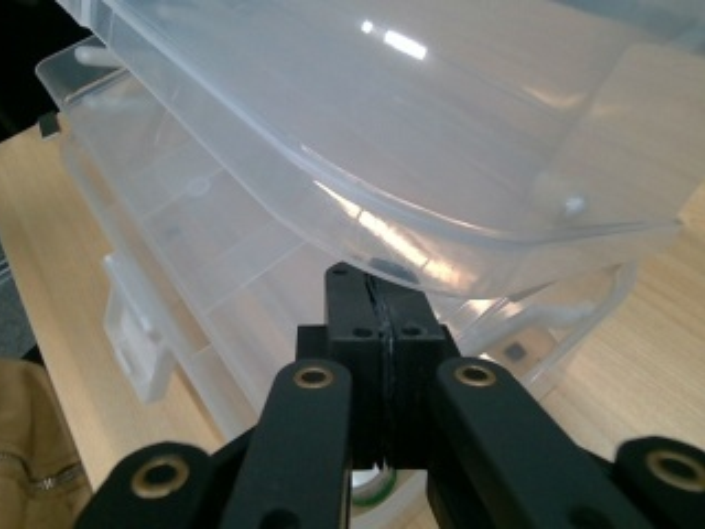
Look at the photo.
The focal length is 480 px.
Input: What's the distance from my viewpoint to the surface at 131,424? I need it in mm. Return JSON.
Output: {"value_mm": 300}
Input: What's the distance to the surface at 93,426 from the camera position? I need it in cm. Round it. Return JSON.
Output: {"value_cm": 30}
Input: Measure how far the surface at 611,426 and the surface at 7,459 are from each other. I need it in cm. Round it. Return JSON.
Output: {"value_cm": 35}
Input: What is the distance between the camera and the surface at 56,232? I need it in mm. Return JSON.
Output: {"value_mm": 415}
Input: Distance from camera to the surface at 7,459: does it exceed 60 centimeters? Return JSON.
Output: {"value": false}
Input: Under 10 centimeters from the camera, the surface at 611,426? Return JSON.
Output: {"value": false}
